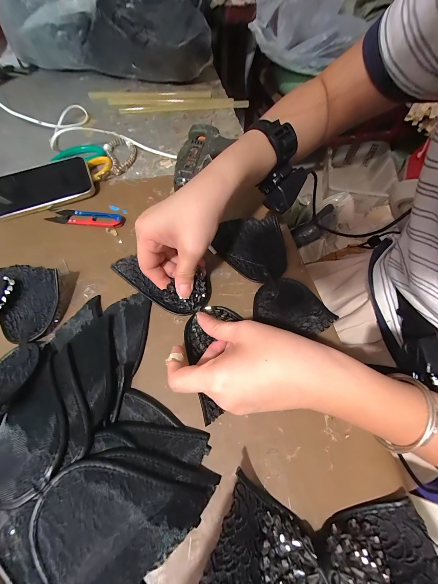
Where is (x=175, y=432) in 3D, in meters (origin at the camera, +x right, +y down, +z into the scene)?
(-0.040, 0.129, 0.213)

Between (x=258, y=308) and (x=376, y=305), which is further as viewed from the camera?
(x=376, y=305)

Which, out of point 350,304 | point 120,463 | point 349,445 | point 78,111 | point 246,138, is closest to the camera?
point 120,463

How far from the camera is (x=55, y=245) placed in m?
0.325

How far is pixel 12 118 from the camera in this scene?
45.5 cm

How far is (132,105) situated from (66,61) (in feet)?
0.710

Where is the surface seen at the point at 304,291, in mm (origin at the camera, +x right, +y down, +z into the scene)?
(102, -1, 276)

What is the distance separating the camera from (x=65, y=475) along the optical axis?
17.1 centimetres

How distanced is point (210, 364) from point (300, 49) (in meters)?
1.061

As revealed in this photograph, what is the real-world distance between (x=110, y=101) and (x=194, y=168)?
0.337 m

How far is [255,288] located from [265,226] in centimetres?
8.7

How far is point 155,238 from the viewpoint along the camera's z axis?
0.219 metres

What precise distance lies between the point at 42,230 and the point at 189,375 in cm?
32.4

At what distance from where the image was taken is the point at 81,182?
1.307 ft

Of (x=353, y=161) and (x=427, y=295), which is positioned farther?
(x=353, y=161)

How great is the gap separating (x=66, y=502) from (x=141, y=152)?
479 millimetres

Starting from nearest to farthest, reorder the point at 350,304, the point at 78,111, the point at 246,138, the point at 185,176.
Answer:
the point at 246,138, the point at 185,176, the point at 350,304, the point at 78,111

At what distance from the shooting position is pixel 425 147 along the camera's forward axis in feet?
3.548

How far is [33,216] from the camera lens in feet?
1.138

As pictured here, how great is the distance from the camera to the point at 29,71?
0.571 metres

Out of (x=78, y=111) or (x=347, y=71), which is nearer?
(x=347, y=71)

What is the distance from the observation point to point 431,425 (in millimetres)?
167

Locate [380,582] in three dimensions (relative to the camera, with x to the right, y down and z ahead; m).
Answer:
(0.110, 0.198, 0.158)
